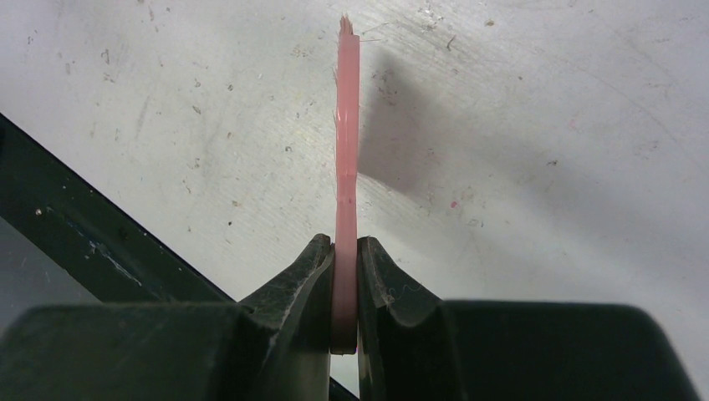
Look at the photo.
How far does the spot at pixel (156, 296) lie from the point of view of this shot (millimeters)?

421mm

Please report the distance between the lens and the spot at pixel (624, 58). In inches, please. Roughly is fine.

9in

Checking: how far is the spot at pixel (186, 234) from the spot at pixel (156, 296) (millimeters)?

100mm

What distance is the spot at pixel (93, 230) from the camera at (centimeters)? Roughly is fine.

43cm

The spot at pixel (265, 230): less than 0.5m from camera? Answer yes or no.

yes

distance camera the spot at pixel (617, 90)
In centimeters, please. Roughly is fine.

23cm

